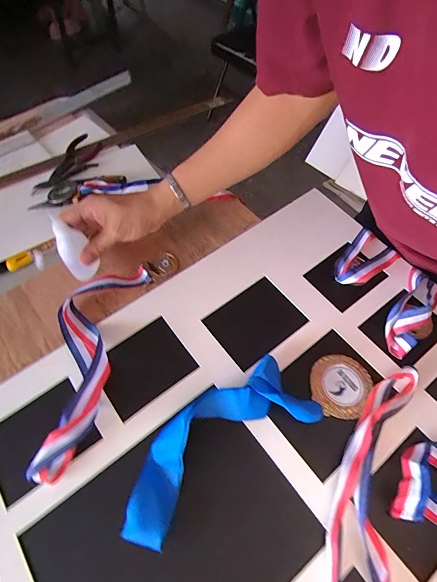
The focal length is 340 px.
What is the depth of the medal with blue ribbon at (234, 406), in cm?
36.1
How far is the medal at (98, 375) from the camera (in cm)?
41.3
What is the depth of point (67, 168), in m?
0.554
